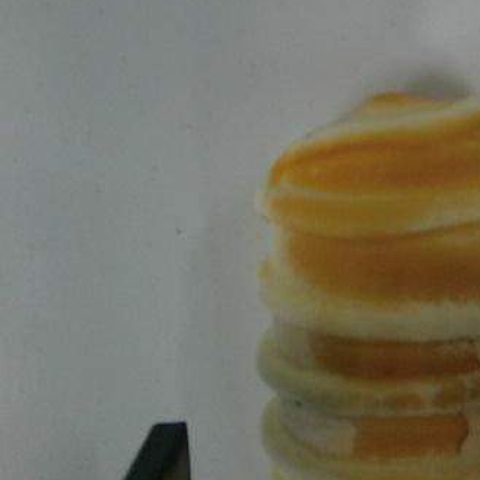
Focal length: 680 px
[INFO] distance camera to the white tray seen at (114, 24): 16.1 centimeters
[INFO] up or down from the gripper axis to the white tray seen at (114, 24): up
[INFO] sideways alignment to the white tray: 6.3 centimeters to the left
